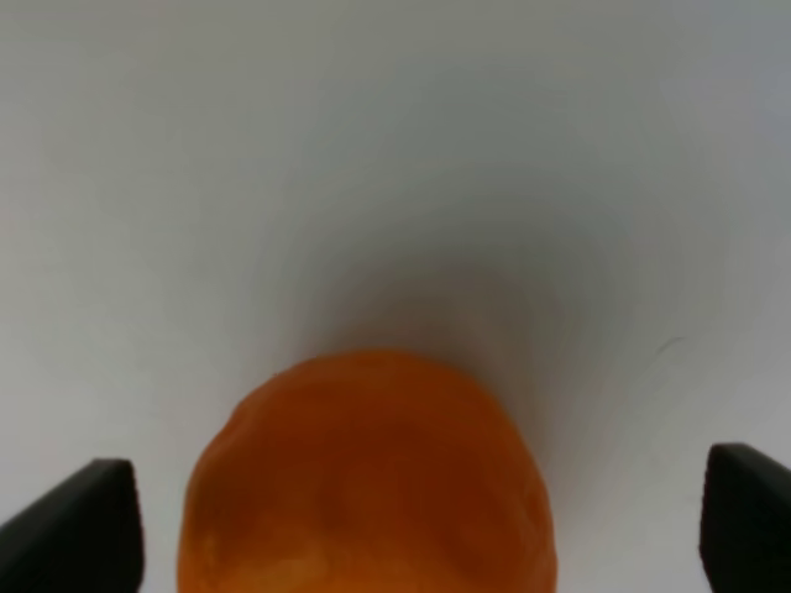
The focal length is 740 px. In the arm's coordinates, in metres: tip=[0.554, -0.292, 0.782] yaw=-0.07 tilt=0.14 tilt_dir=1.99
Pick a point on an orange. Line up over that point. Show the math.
Orange: pixel (363, 482)
Going straight down, the gripper lands at: (422, 492)
Gap right in the image: about -0.009 m
Gap up in the image: about 0.002 m
Image right, in the arm's axes = (cos(yaw), sin(yaw)) = (cos(-0.07), sin(-0.07)) = (0.998, -0.070)
Image up, in the arm's axes = (-sin(yaw), cos(yaw)) = (0.070, 0.998)
Move = gap right * image right + gap up * image up = -0.009 * (0.998, -0.070) + 0.002 * (0.070, 0.998) = (-0.009, 0.003) m
New position = tip + move = (0.554, -0.292) + (-0.009, 0.003) = (0.545, -0.289) m
Distance to move = sqrt((-0.009)^2 + 0.003^2) = 0.009 m
Lined up before the move (within 0.02 m)? 0.009 < 0.02, so yes
